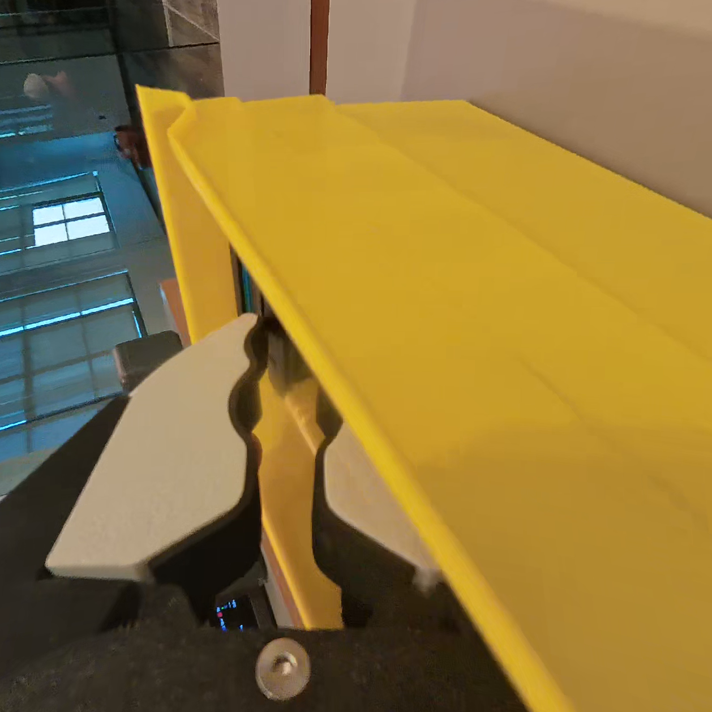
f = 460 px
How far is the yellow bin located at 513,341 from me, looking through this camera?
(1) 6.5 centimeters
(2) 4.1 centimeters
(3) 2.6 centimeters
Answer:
(1) 6.5 centimeters
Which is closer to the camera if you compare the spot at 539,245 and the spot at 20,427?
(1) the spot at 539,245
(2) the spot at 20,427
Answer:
(1) the spot at 539,245
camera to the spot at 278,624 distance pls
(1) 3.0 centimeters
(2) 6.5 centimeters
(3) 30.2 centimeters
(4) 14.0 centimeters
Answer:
(3) 30.2 centimeters
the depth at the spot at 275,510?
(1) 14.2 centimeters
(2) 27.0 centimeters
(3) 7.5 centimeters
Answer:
(1) 14.2 centimeters
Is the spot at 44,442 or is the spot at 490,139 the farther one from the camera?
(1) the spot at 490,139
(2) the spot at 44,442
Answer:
(2) the spot at 44,442
